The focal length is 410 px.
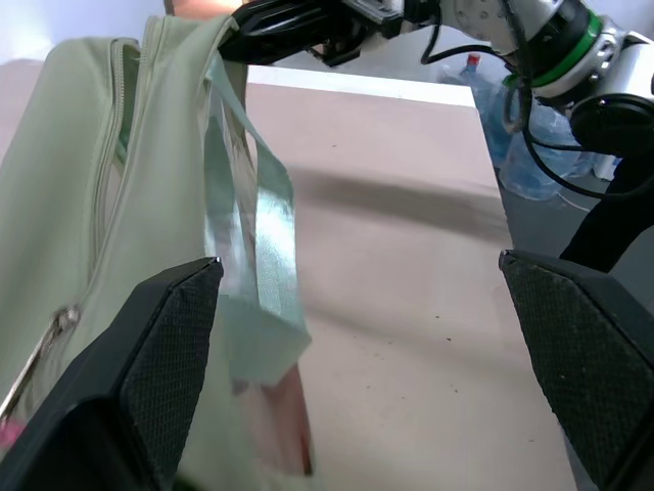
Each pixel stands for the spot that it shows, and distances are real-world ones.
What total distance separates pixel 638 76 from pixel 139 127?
1.103ft

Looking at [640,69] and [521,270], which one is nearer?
[521,270]

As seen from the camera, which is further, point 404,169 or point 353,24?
point 404,169

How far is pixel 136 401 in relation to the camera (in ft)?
0.197

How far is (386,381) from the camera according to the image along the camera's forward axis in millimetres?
246

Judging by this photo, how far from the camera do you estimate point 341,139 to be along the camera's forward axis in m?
0.490

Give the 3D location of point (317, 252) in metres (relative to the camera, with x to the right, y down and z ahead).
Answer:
(-0.007, 0.005, 0.334)

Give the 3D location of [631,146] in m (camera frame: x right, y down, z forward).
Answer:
(0.242, -0.078, 0.314)

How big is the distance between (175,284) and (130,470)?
32mm

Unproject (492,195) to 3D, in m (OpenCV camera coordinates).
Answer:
(0.169, -0.051, 0.409)

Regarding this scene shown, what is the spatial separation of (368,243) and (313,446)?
17.6 cm

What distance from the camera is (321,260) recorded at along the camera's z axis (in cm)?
32.7

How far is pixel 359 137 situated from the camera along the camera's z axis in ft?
1.629

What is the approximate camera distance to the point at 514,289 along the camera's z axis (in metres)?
0.099

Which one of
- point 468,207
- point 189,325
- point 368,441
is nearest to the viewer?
point 189,325

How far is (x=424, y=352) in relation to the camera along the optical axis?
0.262m

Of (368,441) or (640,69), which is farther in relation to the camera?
(640,69)

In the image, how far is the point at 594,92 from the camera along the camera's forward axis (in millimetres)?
303

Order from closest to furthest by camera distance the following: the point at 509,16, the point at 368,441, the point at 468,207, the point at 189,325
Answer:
the point at 189,325, the point at 368,441, the point at 509,16, the point at 468,207

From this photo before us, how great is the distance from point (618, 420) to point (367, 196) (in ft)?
1.133

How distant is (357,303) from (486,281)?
0.107 meters

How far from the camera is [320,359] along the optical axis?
0.256m

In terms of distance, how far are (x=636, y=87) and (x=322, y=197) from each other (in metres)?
0.261
